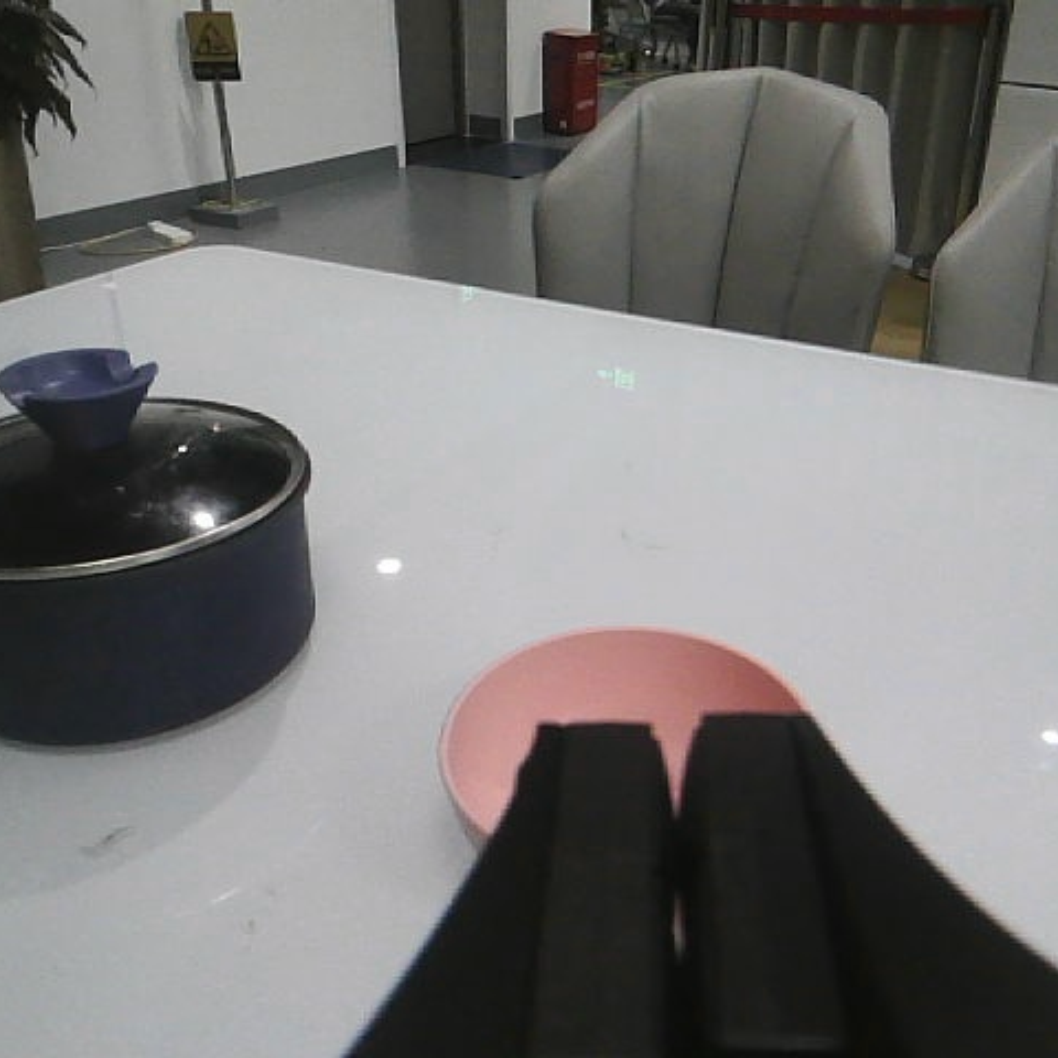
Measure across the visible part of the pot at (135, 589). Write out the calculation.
True size ≈ 14.8 cm
Opposite edges: (133, 378), (133, 737)
Apparent size = 737 − 378 = 359 px
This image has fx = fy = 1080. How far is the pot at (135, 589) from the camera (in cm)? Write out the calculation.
Depth = focal length × true size / apparent size = 1080 × 14.8 / 359 = 44.5 cm
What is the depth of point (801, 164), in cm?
137.5
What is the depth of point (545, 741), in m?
0.11
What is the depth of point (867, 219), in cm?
128.9
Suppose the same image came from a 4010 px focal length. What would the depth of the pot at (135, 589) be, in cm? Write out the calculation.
Depth = focal length × true size / apparent size = 4010 × 14.8 / 359 = 165.3 cm
